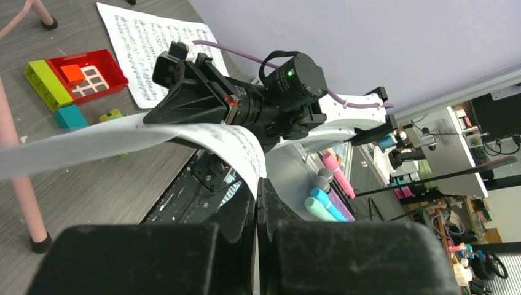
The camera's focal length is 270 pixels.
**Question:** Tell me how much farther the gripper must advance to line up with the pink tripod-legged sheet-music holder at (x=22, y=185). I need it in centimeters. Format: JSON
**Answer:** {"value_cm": 4.8}

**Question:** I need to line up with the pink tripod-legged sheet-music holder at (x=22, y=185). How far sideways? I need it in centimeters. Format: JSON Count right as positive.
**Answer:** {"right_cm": -21.8}

